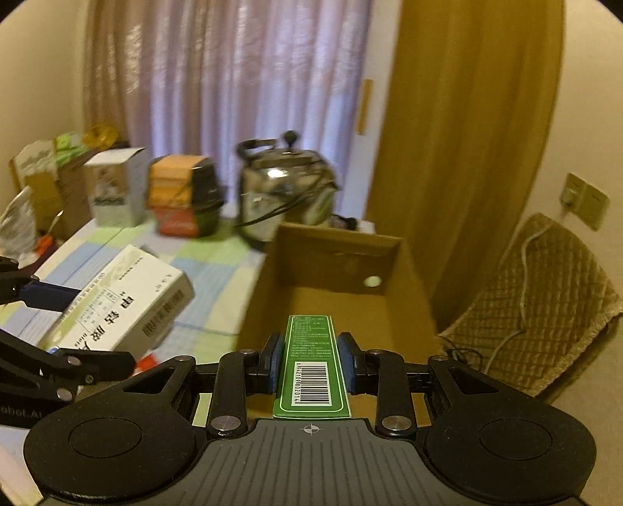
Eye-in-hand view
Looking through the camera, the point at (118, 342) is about 13.4 cm away.
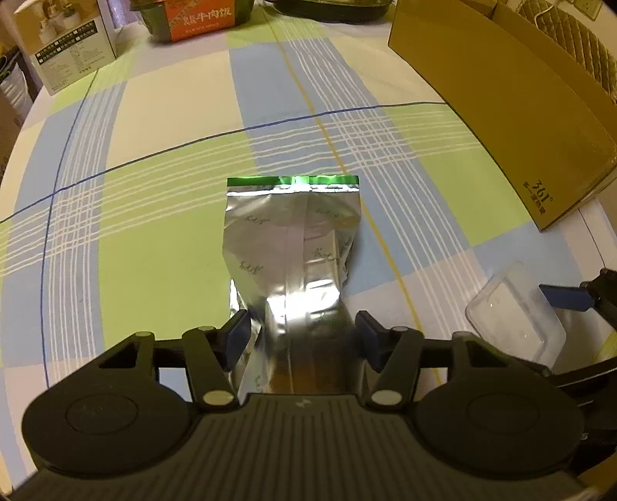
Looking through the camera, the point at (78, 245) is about 19.4 cm away.
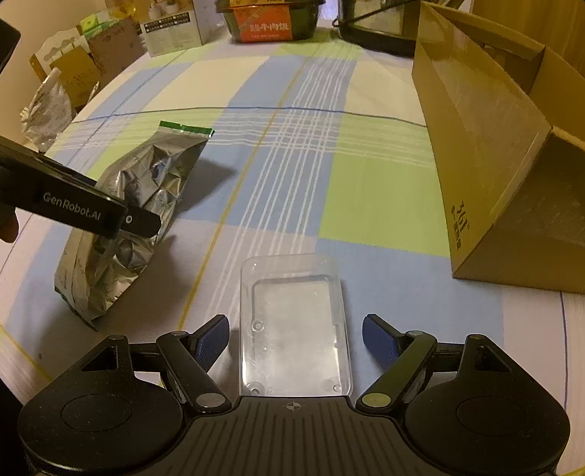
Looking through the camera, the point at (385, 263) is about 19.0 cm away.
